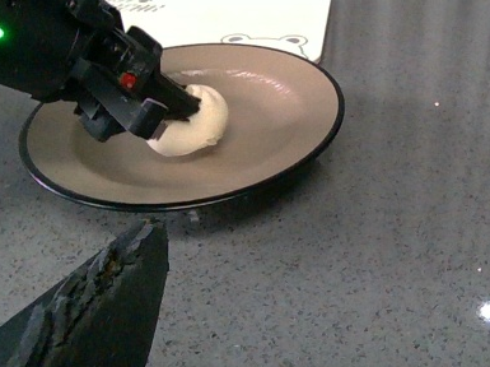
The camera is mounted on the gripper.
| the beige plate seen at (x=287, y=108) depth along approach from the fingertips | 10.9 in |
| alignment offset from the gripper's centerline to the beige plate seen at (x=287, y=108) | Left: 1.4 in; down: 4.9 in |
